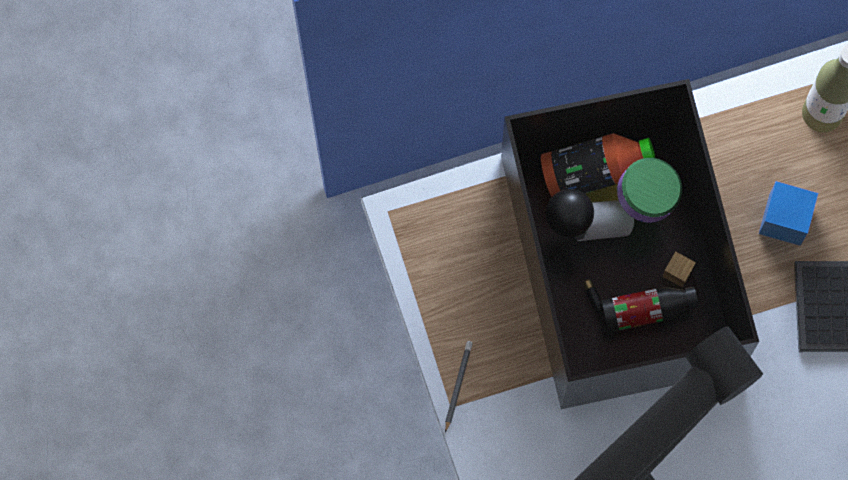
Compute the norm of the vector from the bottle at [592, 163] to the block at [788, 213]. In feet, please. Leave out the unit. 0.9
How far does the camera sit from the can at [649, 190] (feet)? Leave out the unit. 9.5
How far is the can at [649, 190] from pixel [658, 225] (feet)? Leave out the unit. 0.4
If you measured from the camera, would pixel [685, 17] or the block at [788, 213] be closer? block at [788, 213]
how about pixel [658, 225], is it farther than 5 ft from the camera Yes
